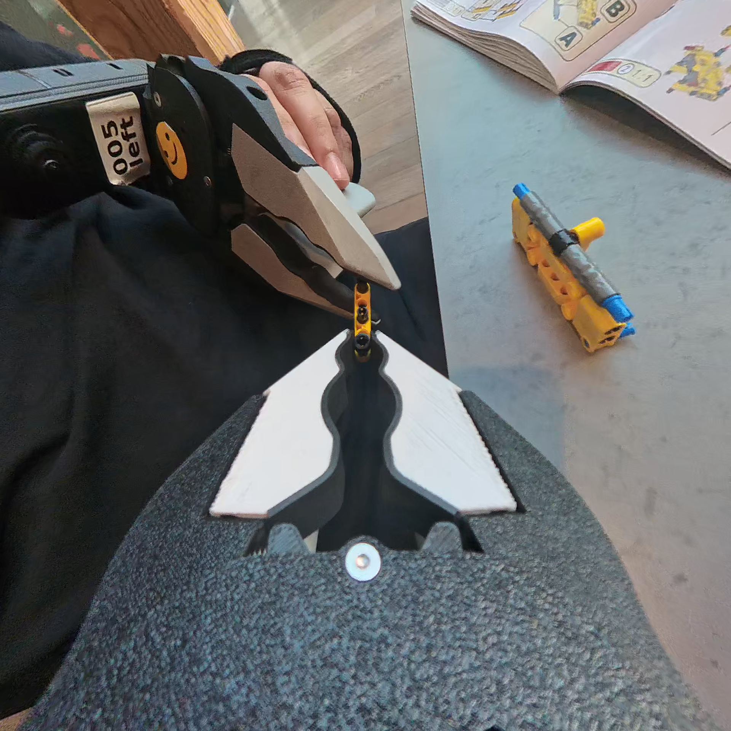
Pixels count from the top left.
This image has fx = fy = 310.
* **distance from camera to the grey worktop near (554, 435) (centimeters):** 12
* **farther item, the yellow sub-assembly near (569, 269) vs the open instruction booklet near (593, 51):** open instruction booklet
* **real distance the small yellow beam near (362, 304) to the yellow sub-assembly near (569, 269) (centimeters):** 9
* **the small yellow beam near (362, 304) rearward offset from the surface at (667, 632) (centimeters):** 6
* **nearest to cam (the surface at (470, 114)|the surface at (681, 237)):** surface at (681, 237)
